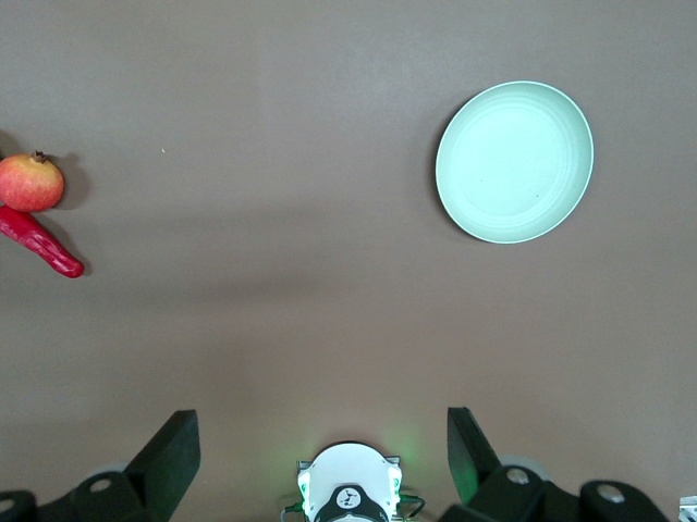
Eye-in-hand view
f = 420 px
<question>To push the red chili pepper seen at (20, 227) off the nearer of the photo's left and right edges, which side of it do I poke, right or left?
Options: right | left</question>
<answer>right</answer>
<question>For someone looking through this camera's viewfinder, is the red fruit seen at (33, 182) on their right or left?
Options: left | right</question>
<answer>left</answer>
